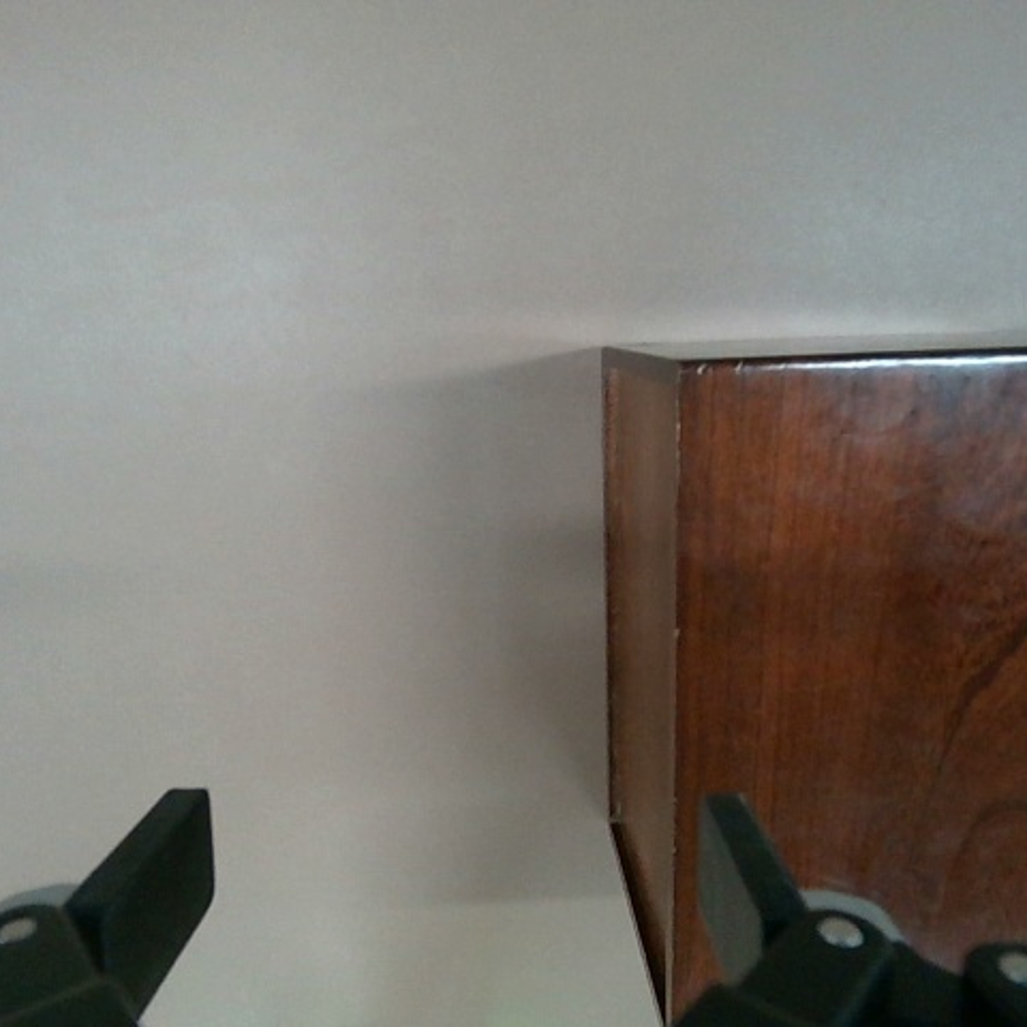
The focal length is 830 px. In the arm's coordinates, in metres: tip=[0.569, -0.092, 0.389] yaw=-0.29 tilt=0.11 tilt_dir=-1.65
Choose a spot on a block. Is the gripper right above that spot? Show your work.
Block: pixel (897, 555)
Going straight down, the gripper lands at: (477, 499)
Gap right in the picture ~ 0.179 m
Gap up in the picture ~ 0.008 m (as if seen from straight overhead; perspective puts the point's pixel below the landing spot)
Picture right, in the arm's axes = (cos(yaw), sin(yaw)) = (cos(-0.29), sin(-0.29)) = (0.958, -0.286)
Picture up, in the arm's axes = (-sin(yaw), cos(yaw)) = (0.286, 0.958)
Move = gap right * picture right + gap up * picture up = 0.179 * (0.958, -0.286) + 0.008 * (0.286, 0.958) = (0.174, -0.044) m
Target = tip + move = (0.569, -0.092) + (0.174, -0.044) = (0.743, -0.136) m
Length of the move = sqrt(0.174**2 + (-0.044)**2) = 0.179 m
Lined up (within 0.02 m)? 0.179 >= 0.02, so no
